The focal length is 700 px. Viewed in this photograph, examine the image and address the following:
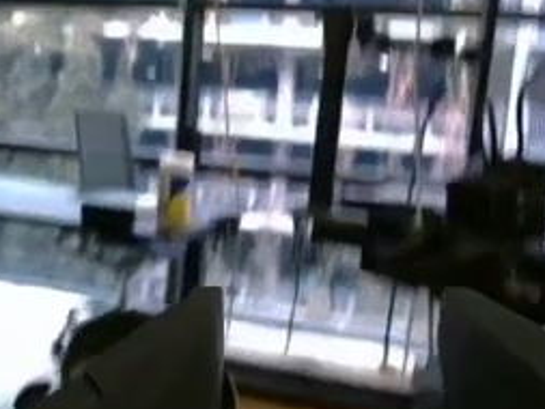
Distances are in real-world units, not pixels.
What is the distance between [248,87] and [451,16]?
998 millimetres

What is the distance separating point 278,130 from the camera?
3377mm

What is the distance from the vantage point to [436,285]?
0.551m

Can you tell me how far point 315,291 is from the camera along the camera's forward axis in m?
2.909

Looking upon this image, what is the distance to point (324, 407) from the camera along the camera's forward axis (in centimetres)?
78.4

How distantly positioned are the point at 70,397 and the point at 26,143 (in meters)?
3.919

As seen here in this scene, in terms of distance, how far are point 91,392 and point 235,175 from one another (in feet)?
11.143

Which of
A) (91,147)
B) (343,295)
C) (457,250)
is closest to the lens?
(457,250)

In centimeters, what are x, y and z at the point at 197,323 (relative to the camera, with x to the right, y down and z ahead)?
(-1.0, 1.5, 8.9)

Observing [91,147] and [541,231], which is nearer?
[541,231]

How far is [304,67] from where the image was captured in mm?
3308

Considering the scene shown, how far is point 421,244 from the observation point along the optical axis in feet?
1.904

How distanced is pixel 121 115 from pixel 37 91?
0.560m

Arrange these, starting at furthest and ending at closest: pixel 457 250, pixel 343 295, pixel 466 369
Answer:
pixel 343 295 → pixel 457 250 → pixel 466 369

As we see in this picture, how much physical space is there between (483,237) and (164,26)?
10.265ft

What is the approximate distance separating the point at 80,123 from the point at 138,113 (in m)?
0.378

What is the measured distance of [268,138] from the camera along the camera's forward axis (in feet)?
11.134

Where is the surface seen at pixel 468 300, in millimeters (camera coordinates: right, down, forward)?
(28, 14, 101)

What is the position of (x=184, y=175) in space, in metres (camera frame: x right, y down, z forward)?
(-0.284, -0.094, 2.243)

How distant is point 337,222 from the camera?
55.50 inches

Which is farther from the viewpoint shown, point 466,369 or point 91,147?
point 91,147

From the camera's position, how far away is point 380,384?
0.847 meters

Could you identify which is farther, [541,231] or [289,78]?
[289,78]
